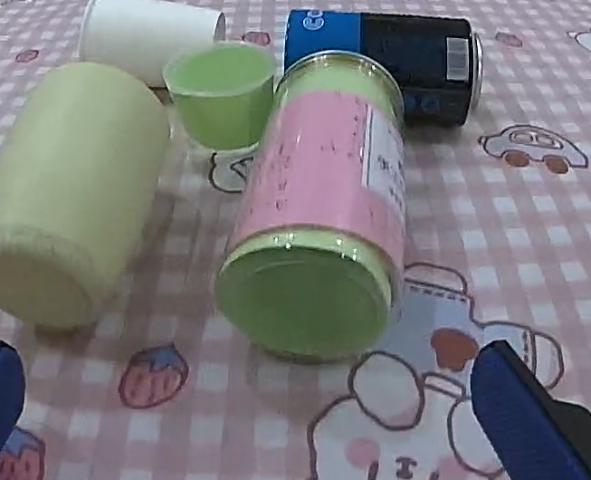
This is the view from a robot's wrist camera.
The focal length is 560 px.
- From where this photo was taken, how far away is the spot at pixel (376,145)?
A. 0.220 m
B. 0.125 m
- A
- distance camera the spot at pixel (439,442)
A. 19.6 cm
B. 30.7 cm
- A
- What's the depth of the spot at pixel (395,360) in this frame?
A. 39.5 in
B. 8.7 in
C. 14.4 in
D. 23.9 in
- B
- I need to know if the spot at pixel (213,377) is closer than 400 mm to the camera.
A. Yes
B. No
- A
